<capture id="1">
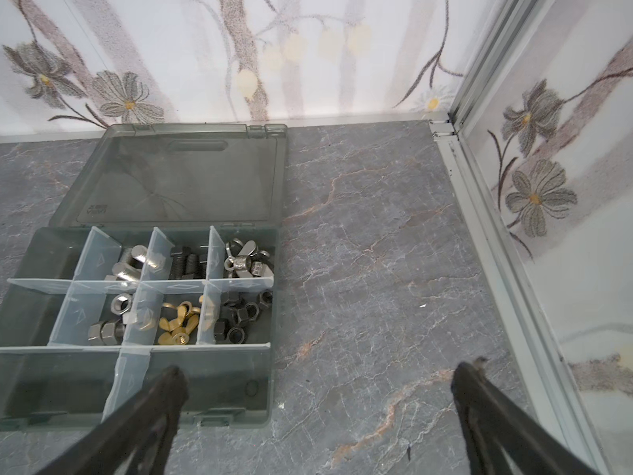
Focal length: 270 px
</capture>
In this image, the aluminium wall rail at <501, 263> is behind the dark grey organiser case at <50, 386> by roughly 94 millimeters.
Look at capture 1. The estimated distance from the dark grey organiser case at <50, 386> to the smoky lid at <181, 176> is 282 millimeters.
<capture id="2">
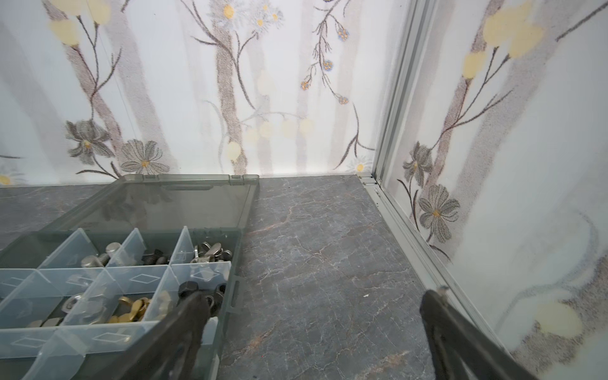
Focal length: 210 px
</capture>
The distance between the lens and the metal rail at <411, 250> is 399 millimeters.
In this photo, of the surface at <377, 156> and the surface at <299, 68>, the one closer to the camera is the surface at <299, 68>.
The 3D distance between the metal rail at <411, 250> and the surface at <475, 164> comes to 173 millimeters.
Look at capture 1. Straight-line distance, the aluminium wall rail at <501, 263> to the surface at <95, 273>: 540 millimeters.
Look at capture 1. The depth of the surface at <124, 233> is 336 millimeters.
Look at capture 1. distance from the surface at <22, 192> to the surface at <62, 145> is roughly 92 millimeters
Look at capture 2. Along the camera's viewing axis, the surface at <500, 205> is 312 millimeters out.
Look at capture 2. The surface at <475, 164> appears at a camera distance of 346 millimeters.
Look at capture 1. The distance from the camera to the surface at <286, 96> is 474 millimeters.
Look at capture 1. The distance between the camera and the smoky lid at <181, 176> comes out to 417 millimeters.
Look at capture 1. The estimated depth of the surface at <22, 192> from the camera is 407 millimeters.
